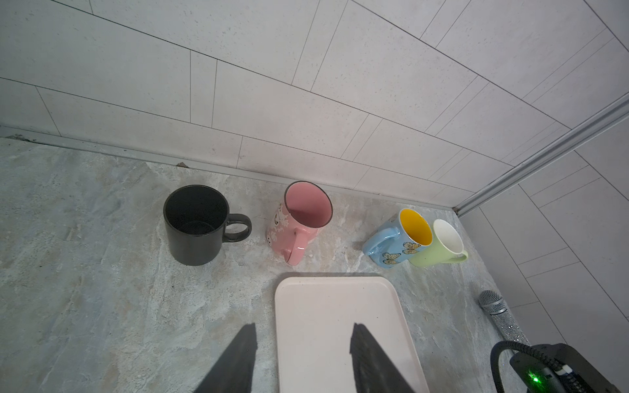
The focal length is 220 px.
To fit around the pink mug @ (304, 212), the fingers should spread 2.8 inches.
Taking its longest dimension, the pink mug @ (304, 212) measures about 5.2 inches.
From where the picture was taken, the beige tray is about 15.3 inches away.
